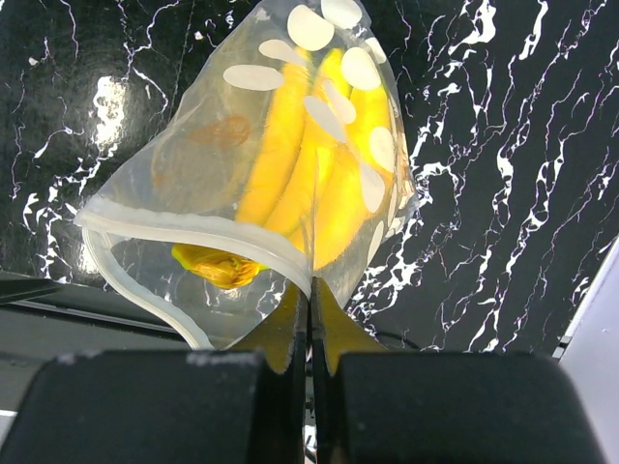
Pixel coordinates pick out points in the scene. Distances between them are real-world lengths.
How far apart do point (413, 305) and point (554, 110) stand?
253 millimetres

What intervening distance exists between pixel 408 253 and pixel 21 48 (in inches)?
15.58

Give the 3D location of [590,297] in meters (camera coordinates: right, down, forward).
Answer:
(0.347, 0.076, 0.468)

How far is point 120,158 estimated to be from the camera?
0.34 meters

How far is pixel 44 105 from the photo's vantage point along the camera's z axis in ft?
1.05

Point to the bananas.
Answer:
(291, 164)

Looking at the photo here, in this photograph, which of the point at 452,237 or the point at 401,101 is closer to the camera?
the point at 401,101

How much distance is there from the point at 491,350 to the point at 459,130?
0.28 m

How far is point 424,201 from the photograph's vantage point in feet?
1.30

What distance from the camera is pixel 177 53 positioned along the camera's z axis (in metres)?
0.32

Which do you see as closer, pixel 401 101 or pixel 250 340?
pixel 250 340

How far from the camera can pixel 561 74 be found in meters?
0.37

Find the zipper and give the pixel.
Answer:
(194, 235)

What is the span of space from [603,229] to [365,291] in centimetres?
29.2

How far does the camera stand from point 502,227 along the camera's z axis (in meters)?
0.42

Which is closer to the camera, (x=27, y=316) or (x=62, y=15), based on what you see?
(x=62, y=15)

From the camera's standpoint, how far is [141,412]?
31 mm

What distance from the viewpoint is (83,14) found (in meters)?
0.30

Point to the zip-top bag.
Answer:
(194, 164)

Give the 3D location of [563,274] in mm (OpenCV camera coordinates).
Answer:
(301, 46, 451)
